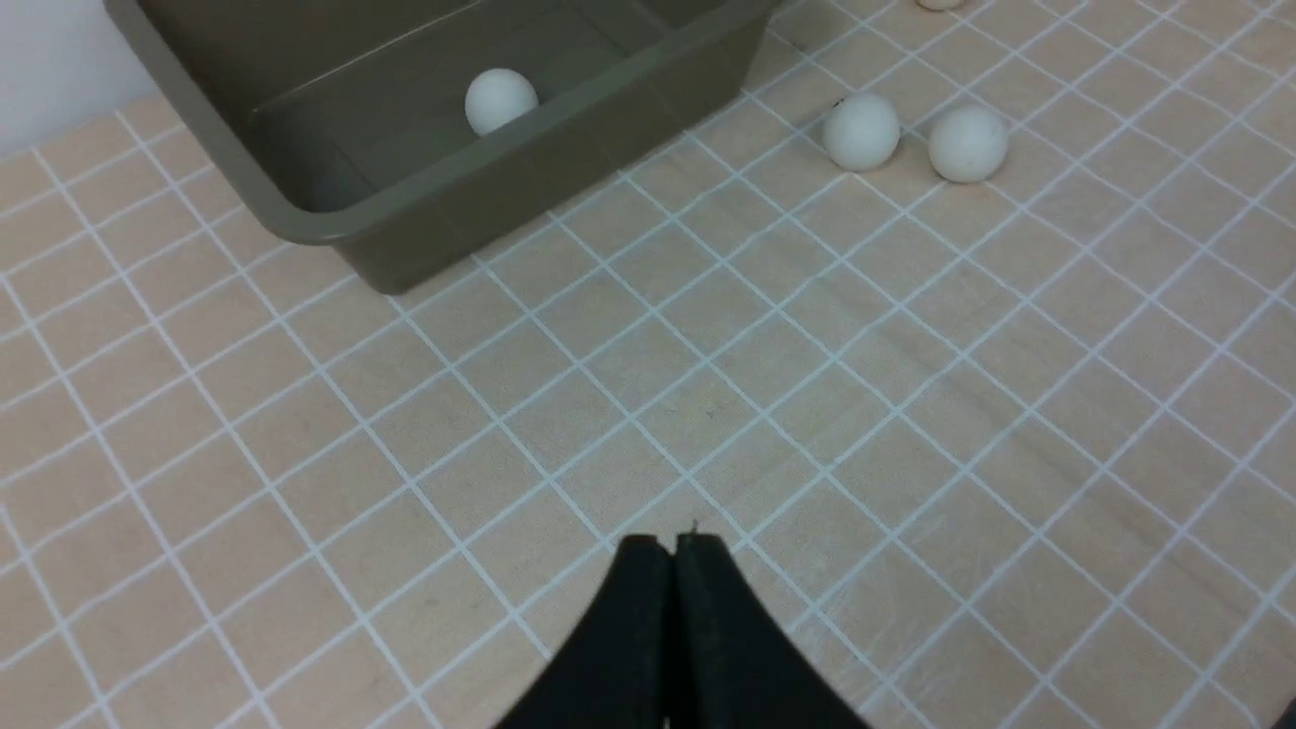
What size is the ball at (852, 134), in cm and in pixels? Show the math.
True size ≈ 3.9 cm
Edge pixels: (824, 144), (898, 120)
Apparent size = √((898 − 824)² + (144 − 120)²) = 78 px
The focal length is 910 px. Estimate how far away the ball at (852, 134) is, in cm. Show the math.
Distance from the camera = focal length × true size ÷ apparent size = 910 × 3.9 ÷ 78 = 45.5 cm
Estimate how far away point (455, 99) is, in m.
0.532
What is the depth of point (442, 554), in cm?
39.0
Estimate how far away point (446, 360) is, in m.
0.441
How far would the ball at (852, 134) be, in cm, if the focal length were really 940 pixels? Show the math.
Distance from the camera = focal length × true size ÷ apparent size = 940 × 3.9 ÷ 78 = 47.0 cm
